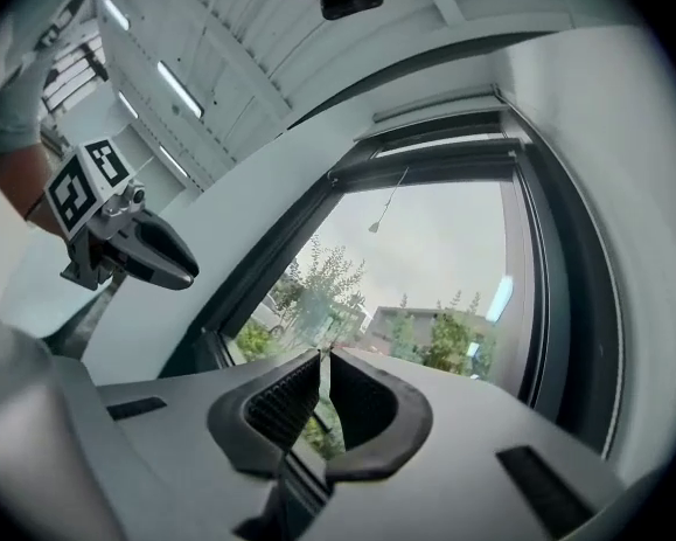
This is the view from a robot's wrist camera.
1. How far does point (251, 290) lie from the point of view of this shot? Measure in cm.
It's about 52.6 centimeters away.
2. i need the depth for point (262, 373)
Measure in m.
Estimated at 0.072 meters.
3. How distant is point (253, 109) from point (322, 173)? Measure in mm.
Close to 2016 millimeters.
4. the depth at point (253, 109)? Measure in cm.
The depth is 155.9 centimeters.
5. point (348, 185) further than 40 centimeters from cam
yes
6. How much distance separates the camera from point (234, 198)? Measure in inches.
18.5 inches, roughly.
